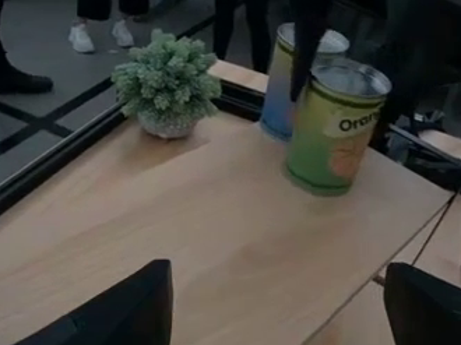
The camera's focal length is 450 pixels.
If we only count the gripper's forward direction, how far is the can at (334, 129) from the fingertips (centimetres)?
26.6
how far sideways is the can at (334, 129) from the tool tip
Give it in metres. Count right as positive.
0.059
